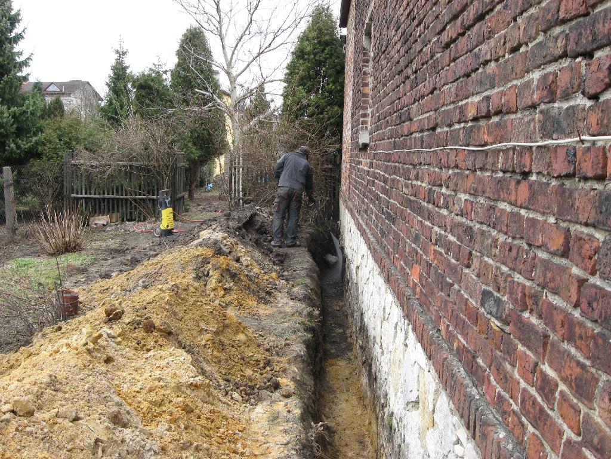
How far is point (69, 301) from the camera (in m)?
5.465
